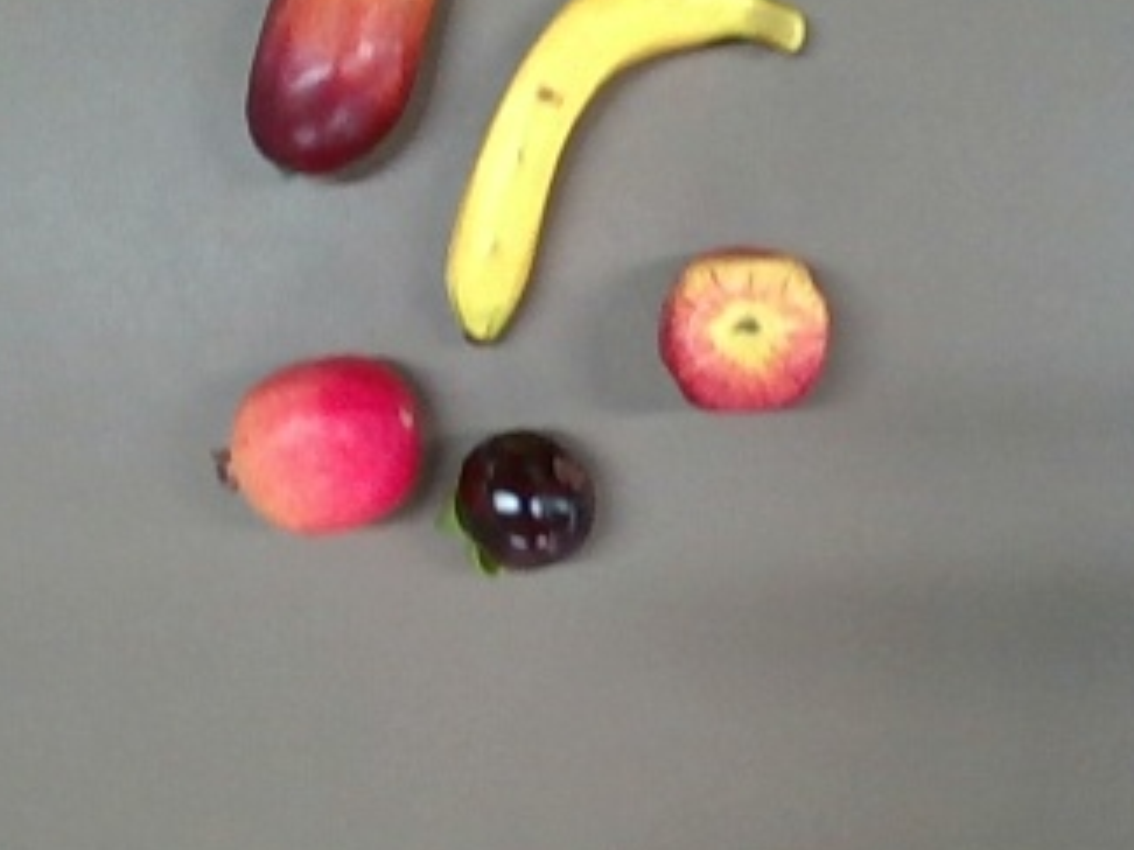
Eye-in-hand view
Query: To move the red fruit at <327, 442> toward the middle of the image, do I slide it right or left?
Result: Right
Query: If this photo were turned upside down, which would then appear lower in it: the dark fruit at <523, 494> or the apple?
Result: The apple
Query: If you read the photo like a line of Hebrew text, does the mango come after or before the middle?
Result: After
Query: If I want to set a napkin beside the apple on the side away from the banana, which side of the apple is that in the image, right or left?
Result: Right
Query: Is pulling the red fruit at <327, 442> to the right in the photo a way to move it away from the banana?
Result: No
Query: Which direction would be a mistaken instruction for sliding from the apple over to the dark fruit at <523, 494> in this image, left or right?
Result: Right
